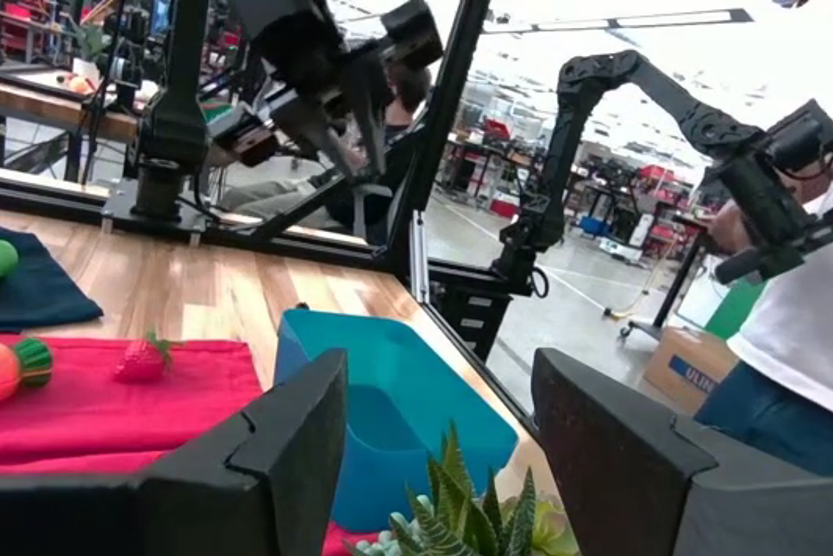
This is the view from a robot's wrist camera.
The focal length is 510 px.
Measured horizontally, which side edge of the photo is a longer distance from the red cloth near <90, 423>: right or left?
=> Right
Would moving the gripper left in the camera's view bring it closer to the strawberry near <144, 365>?
=> Yes
